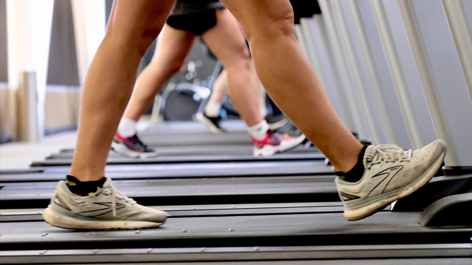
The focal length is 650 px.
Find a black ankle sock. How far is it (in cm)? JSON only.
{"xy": [83, 185], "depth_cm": 160.8}
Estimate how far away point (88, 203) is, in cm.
160.9
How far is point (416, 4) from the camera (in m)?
1.78
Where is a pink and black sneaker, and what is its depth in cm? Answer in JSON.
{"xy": [275, 143], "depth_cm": 270.6}
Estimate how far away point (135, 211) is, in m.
1.65
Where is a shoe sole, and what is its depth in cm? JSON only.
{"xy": [92, 224], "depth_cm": 162.9}
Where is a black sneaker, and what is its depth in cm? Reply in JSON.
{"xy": [131, 147], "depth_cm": 273.9}
